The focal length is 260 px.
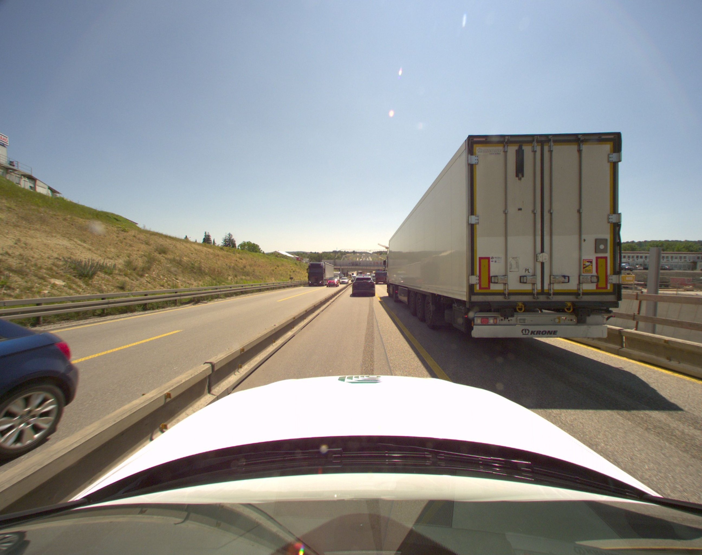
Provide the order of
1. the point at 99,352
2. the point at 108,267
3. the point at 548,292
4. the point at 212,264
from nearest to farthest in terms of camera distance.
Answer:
the point at 99,352 → the point at 548,292 → the point at 108,267 → the point at 212,264

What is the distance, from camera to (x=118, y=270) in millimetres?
17198

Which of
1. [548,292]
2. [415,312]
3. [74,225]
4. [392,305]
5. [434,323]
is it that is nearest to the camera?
[548,292]

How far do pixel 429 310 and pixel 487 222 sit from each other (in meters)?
3.79

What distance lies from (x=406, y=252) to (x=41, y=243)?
20.1 m

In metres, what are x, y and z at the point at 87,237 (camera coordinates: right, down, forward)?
(-18.91, -2.68, 18.48)

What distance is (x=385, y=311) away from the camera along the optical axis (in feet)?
38.1

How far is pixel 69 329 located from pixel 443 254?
6.09 metres

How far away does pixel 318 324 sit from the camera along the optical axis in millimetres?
8447

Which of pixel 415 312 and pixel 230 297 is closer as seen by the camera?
pixel 415 312

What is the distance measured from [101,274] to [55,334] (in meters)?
18.1

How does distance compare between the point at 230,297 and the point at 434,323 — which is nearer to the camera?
the point at 434,323

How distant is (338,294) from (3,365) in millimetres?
18255

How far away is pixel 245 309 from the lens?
12.5 metres

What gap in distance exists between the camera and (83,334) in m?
2.83

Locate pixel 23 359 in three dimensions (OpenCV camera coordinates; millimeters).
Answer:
(-2932, 731, 2320)

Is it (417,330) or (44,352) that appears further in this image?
(417,330)

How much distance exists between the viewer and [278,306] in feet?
45.3

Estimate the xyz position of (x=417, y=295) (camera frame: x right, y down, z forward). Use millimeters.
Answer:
(2228, 710, 9548)

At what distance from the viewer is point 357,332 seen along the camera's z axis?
23.6 ft

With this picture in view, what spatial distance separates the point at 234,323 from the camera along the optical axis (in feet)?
28.5

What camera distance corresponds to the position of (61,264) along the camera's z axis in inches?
561

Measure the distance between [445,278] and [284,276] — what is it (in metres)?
49.8
